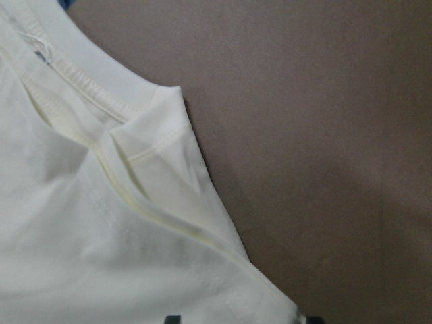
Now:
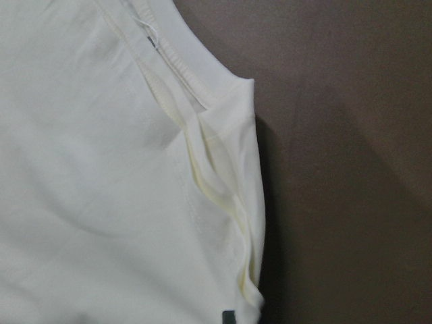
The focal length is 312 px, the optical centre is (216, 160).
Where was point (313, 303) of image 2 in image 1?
out of view
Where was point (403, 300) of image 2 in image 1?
out of view
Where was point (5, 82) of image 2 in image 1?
out of view
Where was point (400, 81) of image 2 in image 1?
out of view
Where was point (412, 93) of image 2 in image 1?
out of view
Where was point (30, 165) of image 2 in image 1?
out of view
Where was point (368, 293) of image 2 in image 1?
out of view
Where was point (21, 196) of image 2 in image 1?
out of view
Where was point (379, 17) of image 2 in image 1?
out of view
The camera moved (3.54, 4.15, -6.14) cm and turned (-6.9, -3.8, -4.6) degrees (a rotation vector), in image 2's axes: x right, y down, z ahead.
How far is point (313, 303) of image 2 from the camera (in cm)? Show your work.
Match in image 1: out of view, so can't triangulate
Estimated depth ≈ 19.9 cm
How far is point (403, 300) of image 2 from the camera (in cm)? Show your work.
Match in image 1: out of view, so can't triangulate
Estimated depth ≈ 18.6 cm
